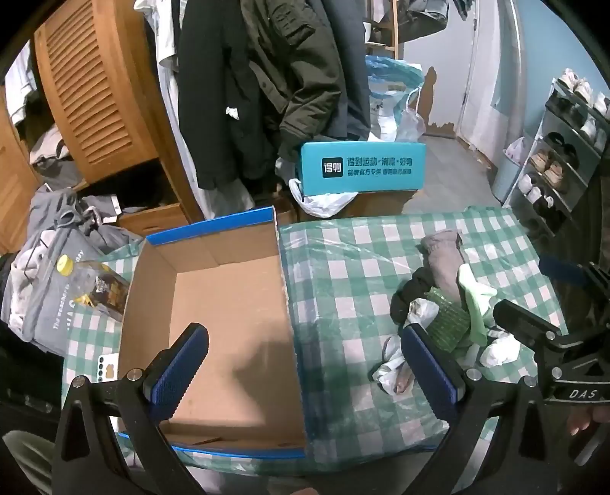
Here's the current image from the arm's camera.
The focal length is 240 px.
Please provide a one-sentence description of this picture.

Two black robotic arms with blue pads extend over a checked cloth bearing an open cardboard box and a pile of soft items, in a cluttered room with hanging clothes and a shoe rack.

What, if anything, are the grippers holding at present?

Neither gripper appears to be holding anything.

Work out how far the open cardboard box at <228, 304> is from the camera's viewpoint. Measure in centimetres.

Somewhere near 36.5 cm.

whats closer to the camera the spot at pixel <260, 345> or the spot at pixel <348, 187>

The spot at pixel <260, 345> is the nearer one.

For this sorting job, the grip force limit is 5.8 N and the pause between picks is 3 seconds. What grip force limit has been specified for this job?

The specified grip force limit is 5.8 N.

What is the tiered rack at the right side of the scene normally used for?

Storing shoes

